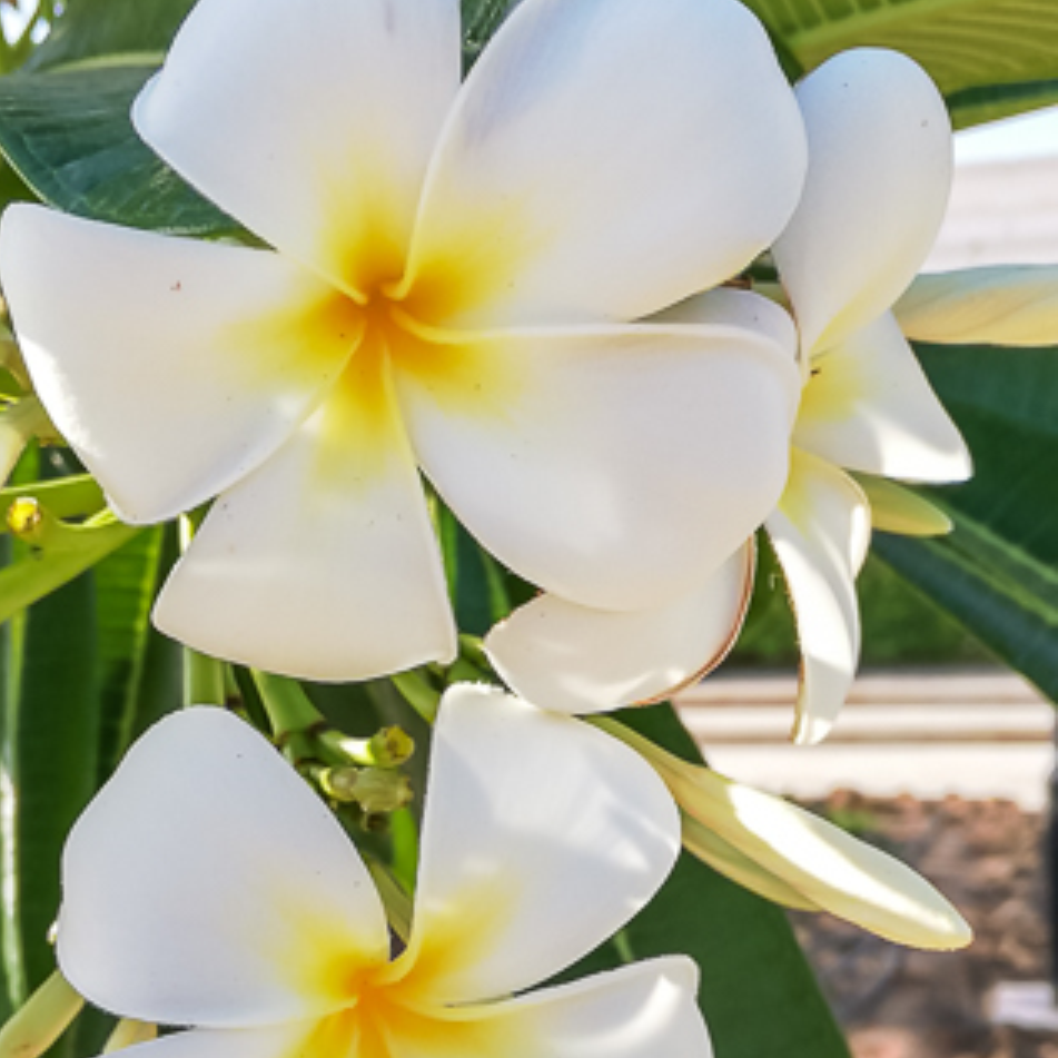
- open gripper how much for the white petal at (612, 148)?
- approx. 0.034m
